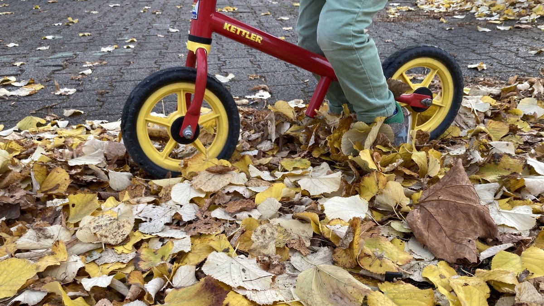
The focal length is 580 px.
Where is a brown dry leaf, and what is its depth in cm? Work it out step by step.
Location: (452, 218)
Edge pixels: (446, 172), (457, 260)
Size in pixels = sqrt((457 - 446)**2 + (260 - 172)**2) = 89 px
Actual size ~ 17.9 cm
Depth = focal length * actual size / size in pixels = 580 * 17.9 / 89 = 116.7 cm
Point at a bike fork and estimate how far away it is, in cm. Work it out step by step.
Location: (198, 94)
Edge pixels: (188, 138), (201, 48)
Size in pixels = sqrt((201 - 188)**2 + (138 - 48)**2) = 91 px
Actual size ~ 22.7 cm
Depth = focal length * actual size / size in pixels = 580 * 22.7 / 91 = 144.7 cm
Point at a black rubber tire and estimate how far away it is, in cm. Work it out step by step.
Location: (157, 84)
Edge pixels: (120, 127), (234, 100)
Size in pixels = sqrt((234 - 120)**2 + (127 - 100)**2) = 117 px
Actual size ~ 28.6 cm
Depth = focal length * actual size / size in pixels = 580 * 28.6 / 117 = 141.8 cm
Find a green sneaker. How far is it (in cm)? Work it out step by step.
Location: (402, 127)
Edge pixels: (400, 146), (404, 107)
Size in pixels = sqrt((404 - 400)**2 + (146 - 107)**2) = 39 px
Actual size ~ 10.5 cm
Depth = focal length * actual size / size in pixels = 580 * 10.5 / 39 = 156.2 cm
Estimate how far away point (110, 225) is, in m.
1.223
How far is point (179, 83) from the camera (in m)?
1.438
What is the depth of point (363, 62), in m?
1.440
